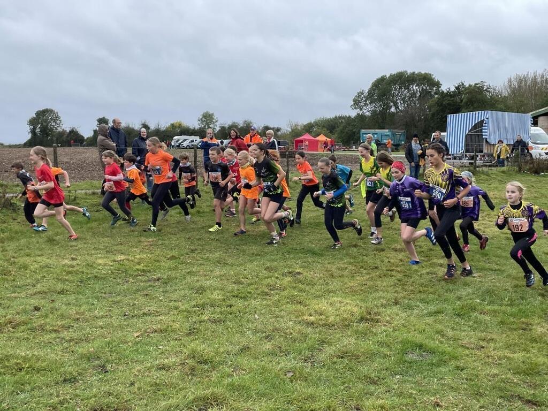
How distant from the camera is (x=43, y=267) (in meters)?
6.58

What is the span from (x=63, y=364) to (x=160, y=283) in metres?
2.42

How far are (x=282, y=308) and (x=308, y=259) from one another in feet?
7.82

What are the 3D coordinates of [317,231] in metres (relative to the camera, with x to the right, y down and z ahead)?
(0.94, 0.58, 9.62)

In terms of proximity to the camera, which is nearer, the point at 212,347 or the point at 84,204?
the point at 212,347

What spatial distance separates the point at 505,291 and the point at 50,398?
530 centimetres

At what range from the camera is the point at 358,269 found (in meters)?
6.87

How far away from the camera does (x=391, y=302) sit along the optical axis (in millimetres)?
5438

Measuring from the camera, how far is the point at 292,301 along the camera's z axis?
540 cm

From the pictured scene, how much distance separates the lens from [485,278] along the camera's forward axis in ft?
20.9

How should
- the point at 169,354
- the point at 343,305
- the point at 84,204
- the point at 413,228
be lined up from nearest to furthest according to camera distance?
the point at 169,354
the point at 343,305
the point at 413,228
the point at 84,204

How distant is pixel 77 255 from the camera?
24.2 feet

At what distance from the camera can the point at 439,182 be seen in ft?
20.1

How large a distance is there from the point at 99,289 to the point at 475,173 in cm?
1792

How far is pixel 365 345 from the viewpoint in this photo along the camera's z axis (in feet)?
13.6

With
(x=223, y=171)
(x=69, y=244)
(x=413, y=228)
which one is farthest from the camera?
(x=223, y=171)

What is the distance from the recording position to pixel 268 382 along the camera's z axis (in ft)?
11.5

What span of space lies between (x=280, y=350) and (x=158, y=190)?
6.12m

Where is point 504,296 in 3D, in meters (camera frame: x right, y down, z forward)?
(2.92, 1.15, 5.55)

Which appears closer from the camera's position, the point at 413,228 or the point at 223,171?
the point at 413,228

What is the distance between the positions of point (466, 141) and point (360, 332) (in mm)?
25784

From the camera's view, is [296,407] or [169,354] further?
[169,354]

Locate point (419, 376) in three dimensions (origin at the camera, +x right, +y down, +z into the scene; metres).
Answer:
(1.21, 1.42, 3.64)
